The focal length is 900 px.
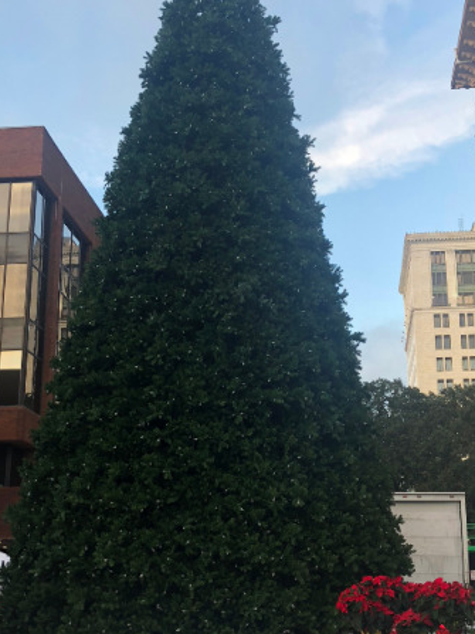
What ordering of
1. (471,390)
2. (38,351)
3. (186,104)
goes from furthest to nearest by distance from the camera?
(471,390) → (38,351) → (186,104)

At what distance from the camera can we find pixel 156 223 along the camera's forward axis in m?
14.4

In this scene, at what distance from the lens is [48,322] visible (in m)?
47.5

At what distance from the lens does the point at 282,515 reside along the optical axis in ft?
42.0

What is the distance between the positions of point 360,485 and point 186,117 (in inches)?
263

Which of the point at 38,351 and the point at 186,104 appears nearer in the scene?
the point at 186,104

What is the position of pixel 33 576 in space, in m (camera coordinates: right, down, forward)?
(-2.81, 3.59, 12.44)

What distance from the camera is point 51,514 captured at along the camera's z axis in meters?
13.0

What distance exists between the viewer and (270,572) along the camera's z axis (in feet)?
40.5

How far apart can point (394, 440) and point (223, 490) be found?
167ft

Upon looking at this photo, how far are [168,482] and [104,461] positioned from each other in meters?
0.97

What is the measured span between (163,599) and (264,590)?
141cm

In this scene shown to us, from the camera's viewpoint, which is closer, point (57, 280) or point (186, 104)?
point (186, 104)

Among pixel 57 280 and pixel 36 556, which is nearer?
pixel 36 556

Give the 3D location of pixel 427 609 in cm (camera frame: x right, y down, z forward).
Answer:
(244, 375, 1124)

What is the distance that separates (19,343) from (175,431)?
3307 cm

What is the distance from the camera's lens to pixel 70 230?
5132cm

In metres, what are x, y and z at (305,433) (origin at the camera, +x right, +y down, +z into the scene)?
(1.03, 1.75, 13.41)

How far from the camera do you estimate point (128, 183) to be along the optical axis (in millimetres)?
14869

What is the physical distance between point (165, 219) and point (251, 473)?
434cm

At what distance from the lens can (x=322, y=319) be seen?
1442cm

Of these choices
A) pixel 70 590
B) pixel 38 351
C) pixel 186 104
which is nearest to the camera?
pixel 70 590

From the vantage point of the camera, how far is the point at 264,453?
1321cm
